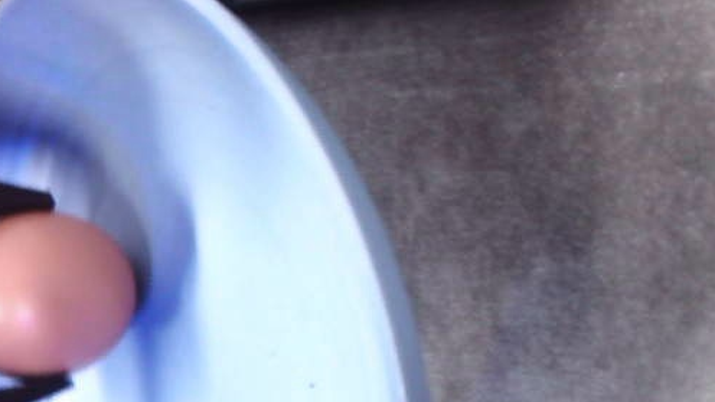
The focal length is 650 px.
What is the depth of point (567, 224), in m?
0.18
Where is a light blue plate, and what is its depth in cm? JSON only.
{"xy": [116, 94], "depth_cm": 17.0}
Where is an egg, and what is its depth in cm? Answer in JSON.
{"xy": [42, 293], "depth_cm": 16.3}
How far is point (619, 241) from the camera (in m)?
0.17
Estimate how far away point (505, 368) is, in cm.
19.0
